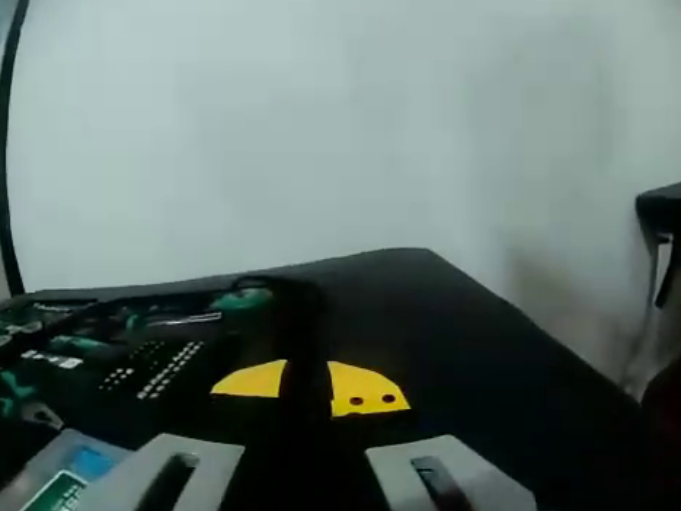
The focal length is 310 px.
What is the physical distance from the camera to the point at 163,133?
0.53 metres

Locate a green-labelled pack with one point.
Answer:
(45, 500)

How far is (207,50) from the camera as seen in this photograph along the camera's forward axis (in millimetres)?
490

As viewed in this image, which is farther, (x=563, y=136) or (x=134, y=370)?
(x=563, y=136)

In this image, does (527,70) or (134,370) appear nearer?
(134,370)

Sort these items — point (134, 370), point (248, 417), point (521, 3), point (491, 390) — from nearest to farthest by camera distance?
point (248, 417) < point (491, 390) < point (134, 370) < point (521, 3)

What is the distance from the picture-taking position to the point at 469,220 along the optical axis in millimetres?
568

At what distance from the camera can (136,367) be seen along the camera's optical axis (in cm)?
17.0

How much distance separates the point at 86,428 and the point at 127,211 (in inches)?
24.17

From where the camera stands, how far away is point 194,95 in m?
0.51

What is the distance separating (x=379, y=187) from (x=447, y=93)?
9.21 inches

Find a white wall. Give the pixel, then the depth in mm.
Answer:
(358,92), 516 mm

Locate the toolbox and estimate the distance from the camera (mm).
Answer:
(67,361), 166 mm

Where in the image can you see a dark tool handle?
(297, 339)

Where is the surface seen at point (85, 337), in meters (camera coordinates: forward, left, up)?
(0.220, 0.248, -0.091)

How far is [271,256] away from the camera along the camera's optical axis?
1.920ft

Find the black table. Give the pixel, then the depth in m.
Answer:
[460,339], 0.184 m

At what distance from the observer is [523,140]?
0.53 metres

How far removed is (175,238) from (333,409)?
61.0 centimetres

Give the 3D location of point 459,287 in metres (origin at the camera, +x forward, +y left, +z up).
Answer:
(0.281, -0.114, -0.032)

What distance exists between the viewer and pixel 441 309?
23.5cm

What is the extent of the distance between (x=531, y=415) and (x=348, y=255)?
0.48 metres
